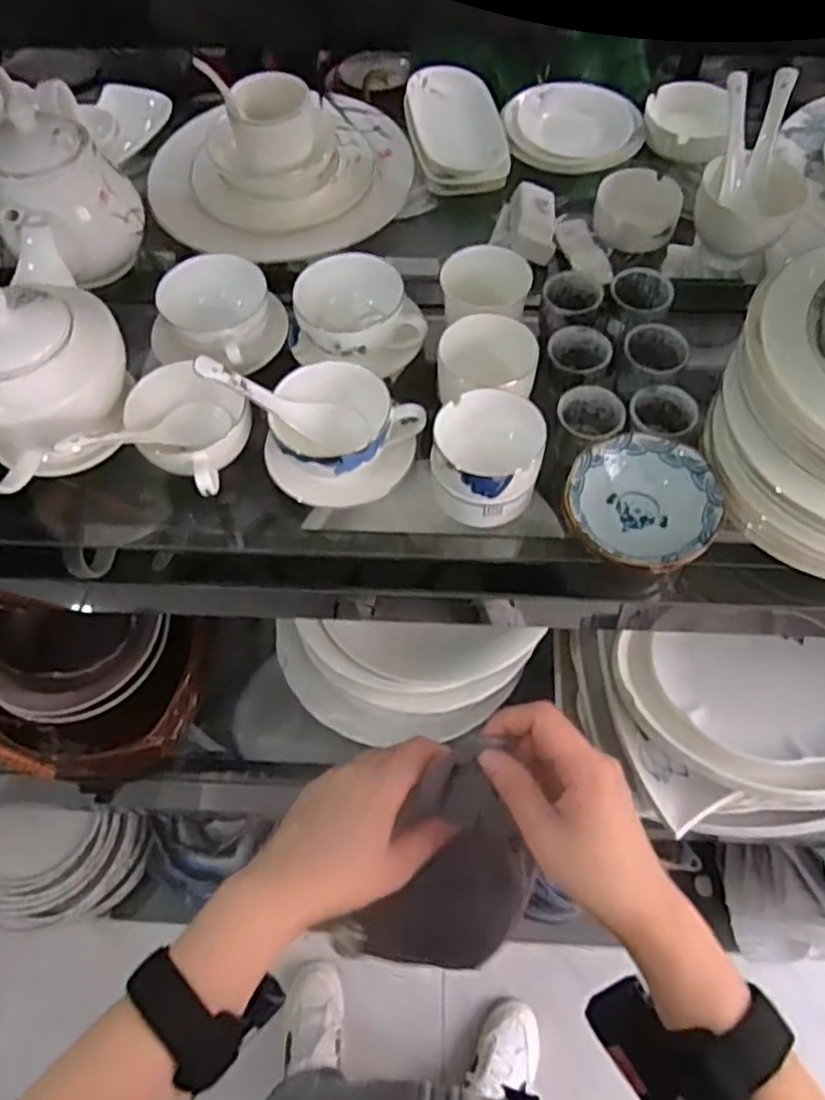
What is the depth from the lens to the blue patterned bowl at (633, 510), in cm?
48.3
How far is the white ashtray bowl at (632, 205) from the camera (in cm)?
64.6
